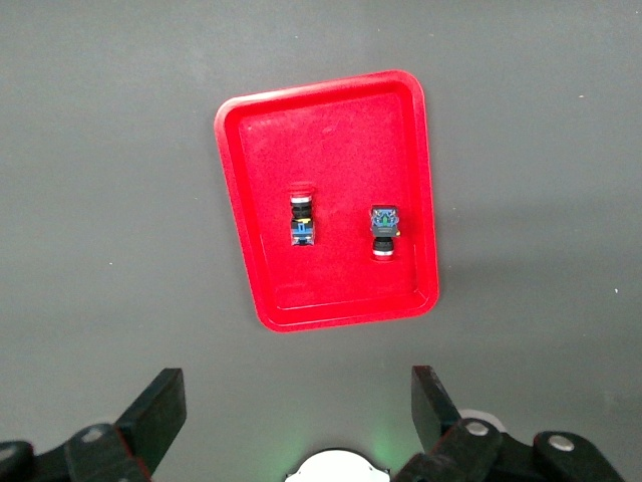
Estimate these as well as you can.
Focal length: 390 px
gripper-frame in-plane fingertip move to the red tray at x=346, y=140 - 4 centimetres right, then 17 centimetres up
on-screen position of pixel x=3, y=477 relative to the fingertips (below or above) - below
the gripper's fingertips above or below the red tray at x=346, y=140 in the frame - below
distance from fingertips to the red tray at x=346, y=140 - 41 centimetres
